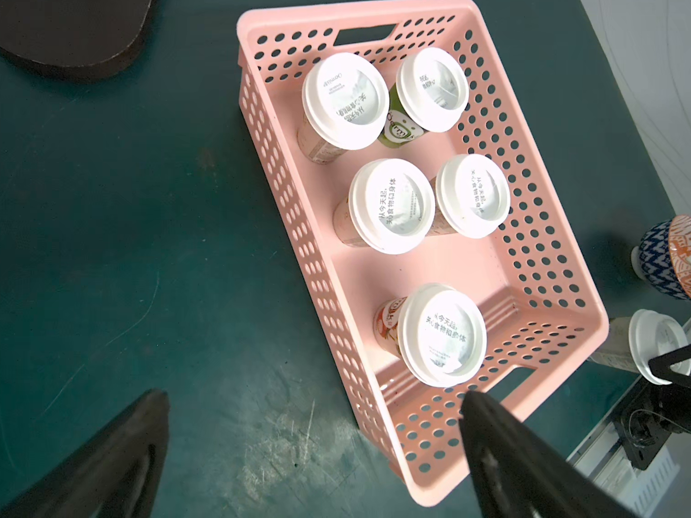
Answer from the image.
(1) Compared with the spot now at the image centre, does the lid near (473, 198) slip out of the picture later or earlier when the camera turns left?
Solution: earlier
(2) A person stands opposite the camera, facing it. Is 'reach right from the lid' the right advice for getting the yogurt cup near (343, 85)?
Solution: yes
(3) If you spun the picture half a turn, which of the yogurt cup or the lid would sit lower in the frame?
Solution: the yogurt cup
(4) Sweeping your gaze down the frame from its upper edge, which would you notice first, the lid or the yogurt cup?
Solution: the yogurt cup
